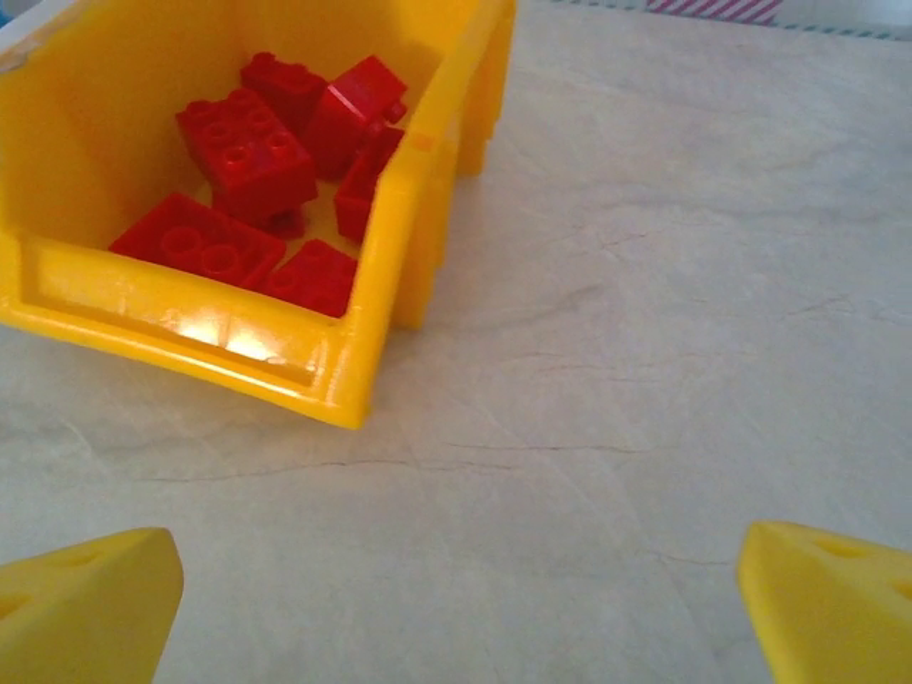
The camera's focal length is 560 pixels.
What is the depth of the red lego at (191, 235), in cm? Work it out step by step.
True size ≈ 5.0 cm
Edges: (139, 221), (279, 259)
Size in pixels = √((279 - 139)² + (259 - 221)²) = 145 px
Depth = focal length · true size / size in pixels = 560 · 5.0 / 145 = 19.3 cm
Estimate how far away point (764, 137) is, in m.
0.29
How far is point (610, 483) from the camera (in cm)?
17.4
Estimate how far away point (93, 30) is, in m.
0.17
